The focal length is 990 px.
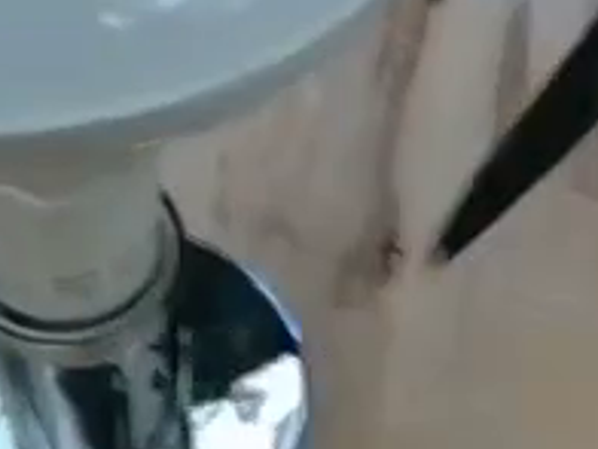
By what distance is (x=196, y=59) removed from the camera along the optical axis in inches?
3.88

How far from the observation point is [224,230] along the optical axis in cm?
30.7

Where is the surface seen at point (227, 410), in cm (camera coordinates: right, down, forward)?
(-1.9, 4.9, 25.5)

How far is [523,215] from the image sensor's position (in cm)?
32.7

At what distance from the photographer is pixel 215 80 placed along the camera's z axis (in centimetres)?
9.9

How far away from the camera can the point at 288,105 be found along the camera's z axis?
342 mm

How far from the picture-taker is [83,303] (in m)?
0.168

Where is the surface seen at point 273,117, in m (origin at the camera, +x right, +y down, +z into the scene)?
(-0.008, -0.035, 0.337)

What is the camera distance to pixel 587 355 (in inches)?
11.67

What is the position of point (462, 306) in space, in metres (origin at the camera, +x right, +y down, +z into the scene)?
(0.050, 0.026, 0.302)

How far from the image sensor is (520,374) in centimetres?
29.0

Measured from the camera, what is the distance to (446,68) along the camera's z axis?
14.22 inches
